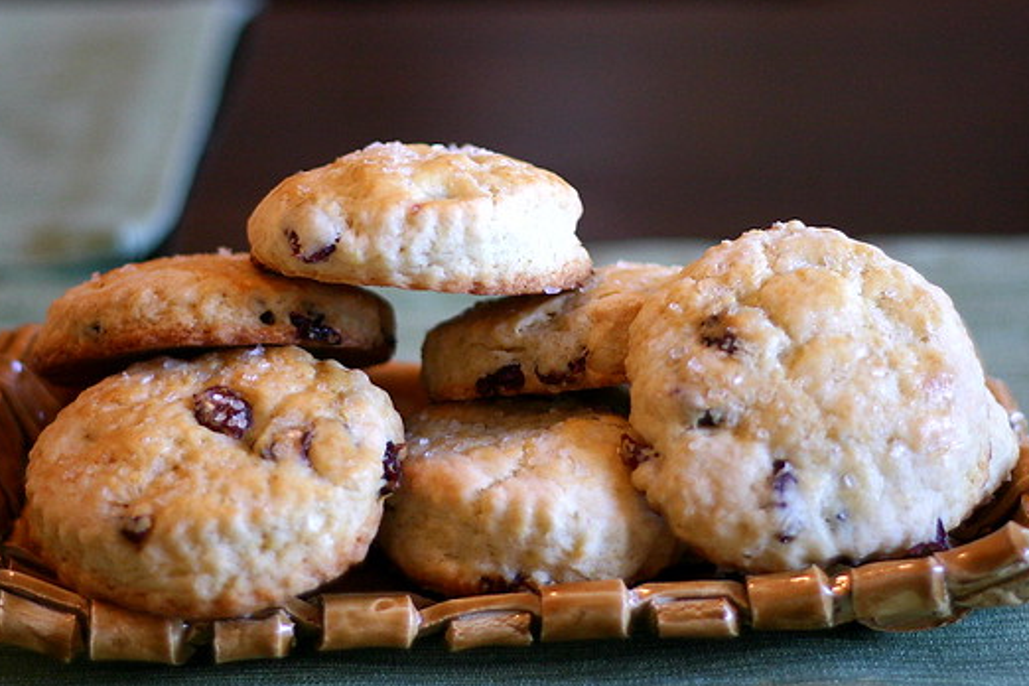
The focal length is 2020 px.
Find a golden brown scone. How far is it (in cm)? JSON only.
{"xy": [811, 403], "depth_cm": 36.0}
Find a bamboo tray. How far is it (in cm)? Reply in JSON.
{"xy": [393, 612], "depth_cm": 35.2}
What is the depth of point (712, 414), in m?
0.363
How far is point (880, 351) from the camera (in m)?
0.368
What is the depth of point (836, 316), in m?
0.371
